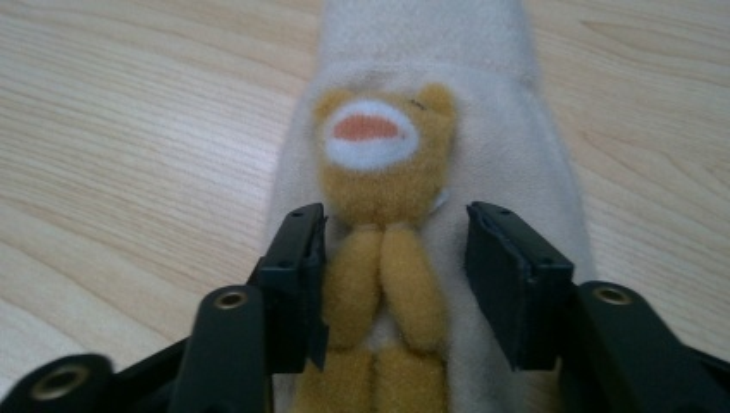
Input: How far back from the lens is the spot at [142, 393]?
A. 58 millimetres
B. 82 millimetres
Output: A
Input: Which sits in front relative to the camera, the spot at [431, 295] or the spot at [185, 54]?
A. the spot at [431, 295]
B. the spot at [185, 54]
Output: A
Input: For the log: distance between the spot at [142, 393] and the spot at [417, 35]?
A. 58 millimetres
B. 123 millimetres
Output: B
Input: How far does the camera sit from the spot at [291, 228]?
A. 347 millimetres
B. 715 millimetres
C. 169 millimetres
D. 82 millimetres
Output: D
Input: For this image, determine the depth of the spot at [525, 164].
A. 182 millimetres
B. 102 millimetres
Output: B
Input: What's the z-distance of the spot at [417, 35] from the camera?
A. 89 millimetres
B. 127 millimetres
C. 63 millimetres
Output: B
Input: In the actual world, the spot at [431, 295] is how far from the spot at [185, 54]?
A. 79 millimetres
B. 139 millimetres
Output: B
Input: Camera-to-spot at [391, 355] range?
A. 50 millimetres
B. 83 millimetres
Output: B
